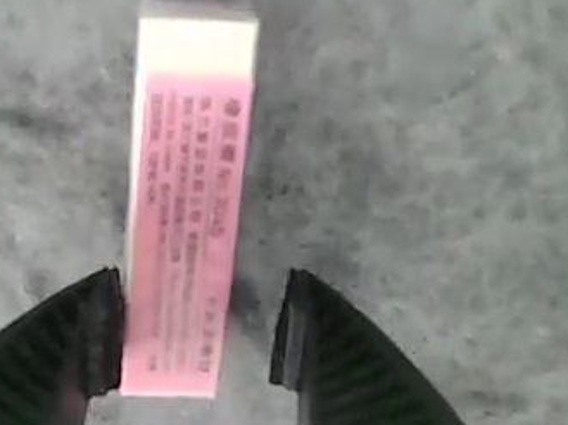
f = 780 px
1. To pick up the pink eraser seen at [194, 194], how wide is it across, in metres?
0.016 m
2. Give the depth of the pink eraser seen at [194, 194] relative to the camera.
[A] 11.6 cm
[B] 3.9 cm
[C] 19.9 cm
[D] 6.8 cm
[A]
